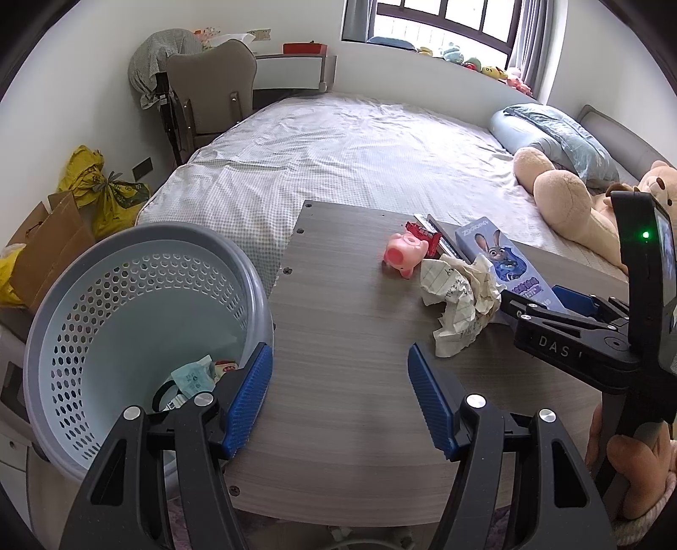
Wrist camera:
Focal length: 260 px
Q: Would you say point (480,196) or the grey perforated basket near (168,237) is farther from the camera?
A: point (480,196)
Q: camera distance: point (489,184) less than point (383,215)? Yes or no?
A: no
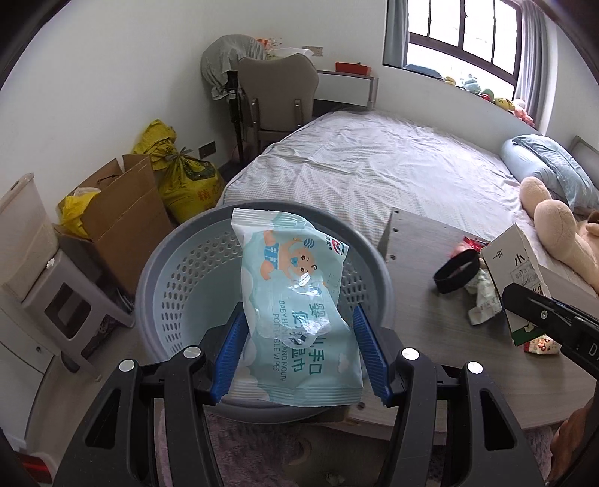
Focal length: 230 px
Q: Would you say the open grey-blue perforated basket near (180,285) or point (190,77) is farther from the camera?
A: point (190,77)
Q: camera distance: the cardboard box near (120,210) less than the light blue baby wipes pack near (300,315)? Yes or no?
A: no
